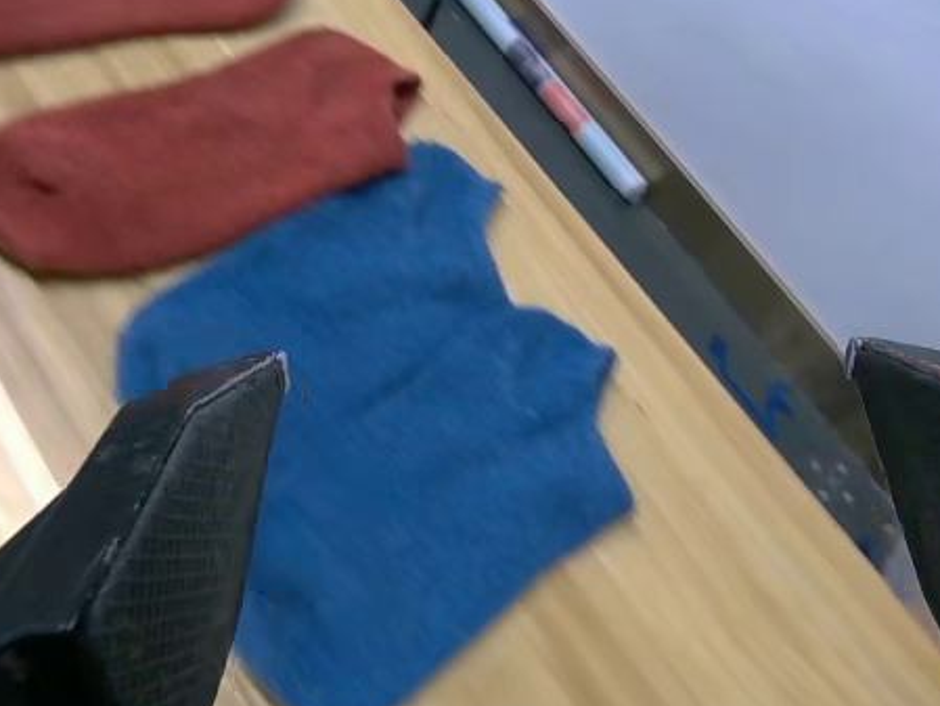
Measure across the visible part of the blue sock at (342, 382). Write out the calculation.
Physical size ≈ 17.3 cm
Edge pixels: (245, 241), (499, 610)
Apparent size = √((499 − 245)² + (610 − 241)²) = 448 px
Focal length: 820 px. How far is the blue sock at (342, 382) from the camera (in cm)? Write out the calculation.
Depth = focal length × physical size ÷ apparent size = 820 × 17.3 ÷ 448 = 31.7 cm
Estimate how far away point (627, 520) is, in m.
0.328
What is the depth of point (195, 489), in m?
0.075
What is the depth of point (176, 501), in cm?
7.0
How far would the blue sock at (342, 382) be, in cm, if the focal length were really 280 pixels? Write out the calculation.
Depth = focal length × physical size ÷ apparent size = 280 × 17.3 ÷ 448 = 10.8 cm
